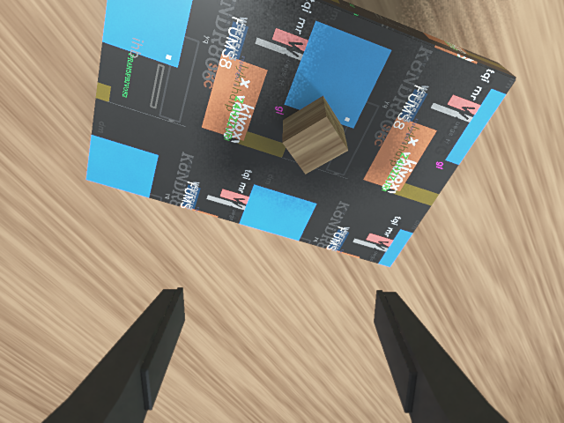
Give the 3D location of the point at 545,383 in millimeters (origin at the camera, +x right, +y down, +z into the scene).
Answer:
(264, 173, 450)

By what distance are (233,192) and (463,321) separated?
24.7 centimetres

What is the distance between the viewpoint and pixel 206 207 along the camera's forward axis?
296 mm

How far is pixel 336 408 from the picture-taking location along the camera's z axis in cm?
48.1

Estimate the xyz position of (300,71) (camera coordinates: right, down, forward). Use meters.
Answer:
(0.010, -0.076, 0.243)

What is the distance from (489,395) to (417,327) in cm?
41.7

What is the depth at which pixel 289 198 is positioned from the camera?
29.1 centimetres

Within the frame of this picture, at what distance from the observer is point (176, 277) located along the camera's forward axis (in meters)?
0.371

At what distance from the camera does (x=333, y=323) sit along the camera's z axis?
402mm

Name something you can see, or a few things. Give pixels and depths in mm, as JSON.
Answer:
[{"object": "book", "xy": [256, 70], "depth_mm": 243}, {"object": "block", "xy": [314, 135], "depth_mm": 233}]

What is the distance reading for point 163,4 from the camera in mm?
225

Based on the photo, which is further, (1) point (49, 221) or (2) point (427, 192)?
(1) point (49, 221)

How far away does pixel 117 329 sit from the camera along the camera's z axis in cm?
41.1

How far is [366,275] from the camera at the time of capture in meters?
0.367

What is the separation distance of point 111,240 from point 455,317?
29.8cm

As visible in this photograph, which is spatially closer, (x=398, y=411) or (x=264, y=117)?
(x=264, y=117)

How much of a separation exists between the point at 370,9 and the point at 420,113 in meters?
0.064

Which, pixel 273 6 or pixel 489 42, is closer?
pixel 273 6
